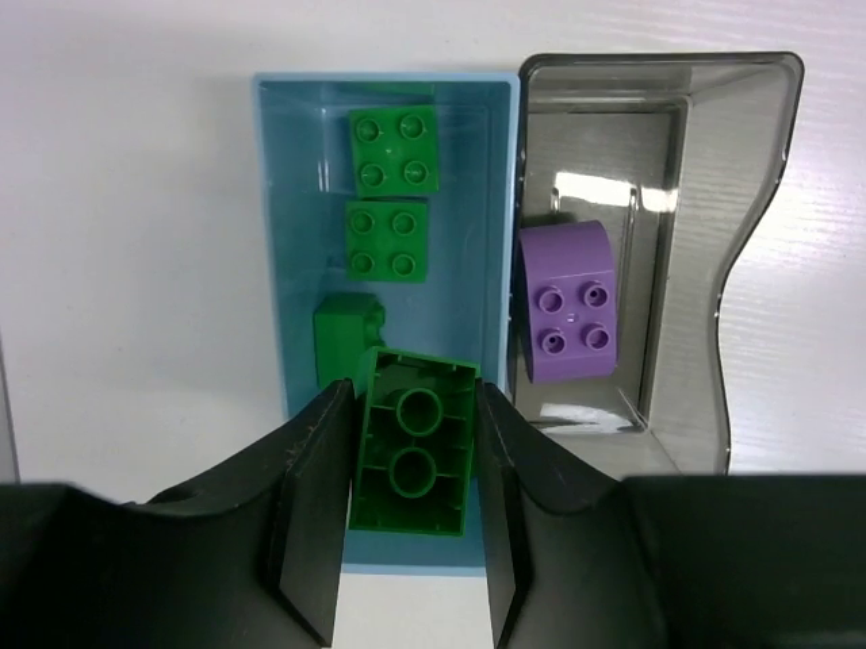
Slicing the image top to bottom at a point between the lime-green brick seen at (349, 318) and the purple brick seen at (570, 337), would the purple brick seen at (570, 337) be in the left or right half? Right
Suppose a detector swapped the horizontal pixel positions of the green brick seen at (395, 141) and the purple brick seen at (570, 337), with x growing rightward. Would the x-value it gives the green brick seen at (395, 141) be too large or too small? Too large
